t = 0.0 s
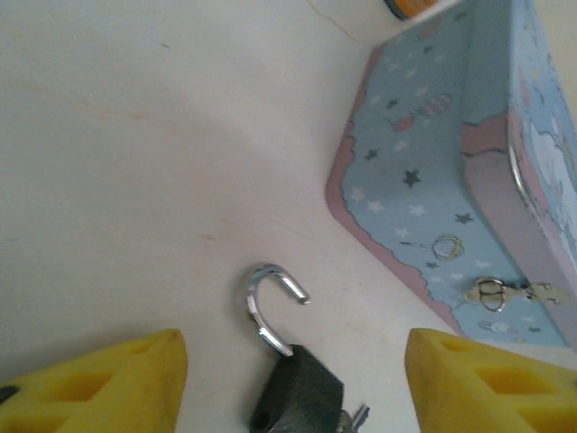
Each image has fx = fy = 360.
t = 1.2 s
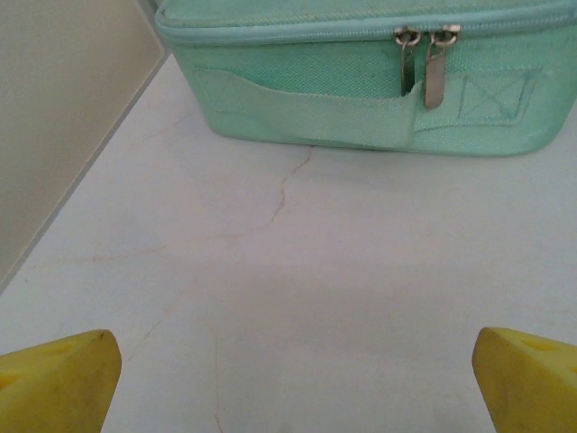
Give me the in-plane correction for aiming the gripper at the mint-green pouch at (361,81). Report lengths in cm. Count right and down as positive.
[3.4, -5.2]

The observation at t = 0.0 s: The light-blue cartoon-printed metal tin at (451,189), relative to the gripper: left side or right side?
right

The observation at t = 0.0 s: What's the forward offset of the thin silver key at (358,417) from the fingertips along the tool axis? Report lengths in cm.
2.9

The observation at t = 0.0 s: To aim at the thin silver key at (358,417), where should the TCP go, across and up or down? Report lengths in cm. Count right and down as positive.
[2.8, 7.4]

